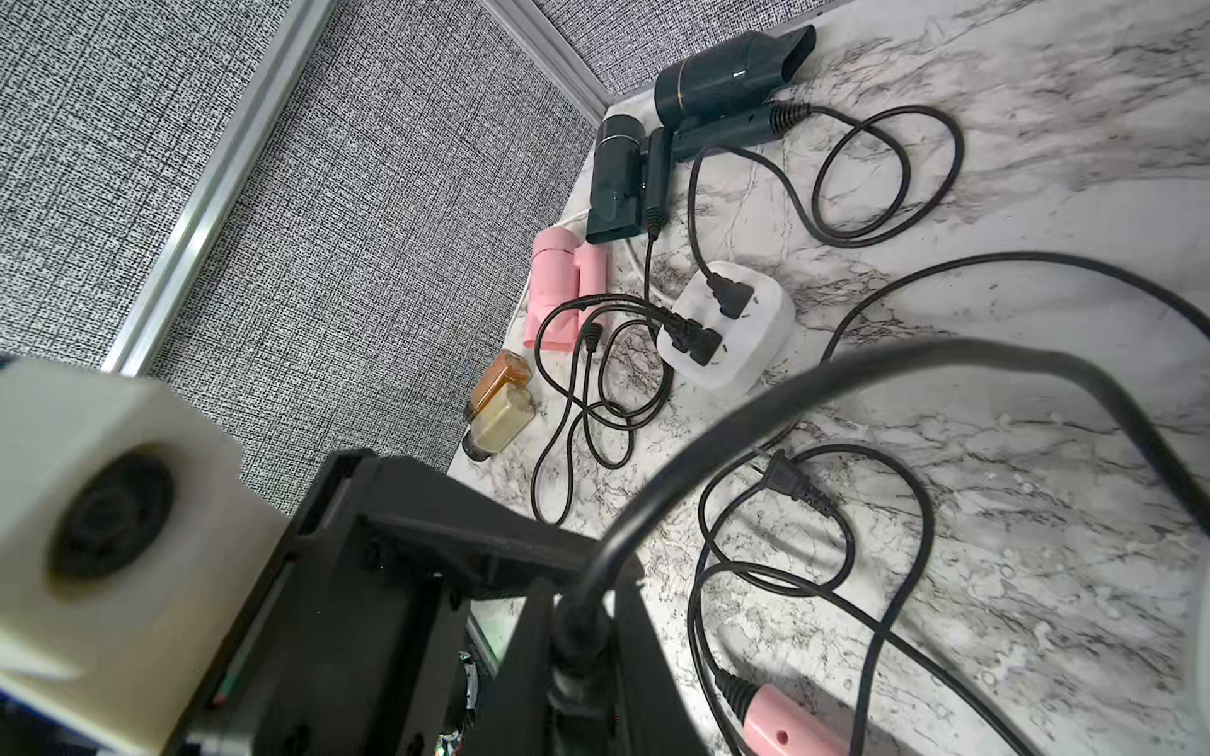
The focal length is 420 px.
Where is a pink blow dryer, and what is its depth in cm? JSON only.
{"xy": [569, 263], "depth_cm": 54.6}
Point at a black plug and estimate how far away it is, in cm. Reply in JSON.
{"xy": [783, 479], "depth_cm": 28.3}
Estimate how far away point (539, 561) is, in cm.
11.3
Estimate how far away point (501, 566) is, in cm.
11.9
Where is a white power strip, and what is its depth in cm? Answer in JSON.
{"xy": [754, 334], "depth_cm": 33.0}
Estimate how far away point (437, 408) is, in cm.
72.7
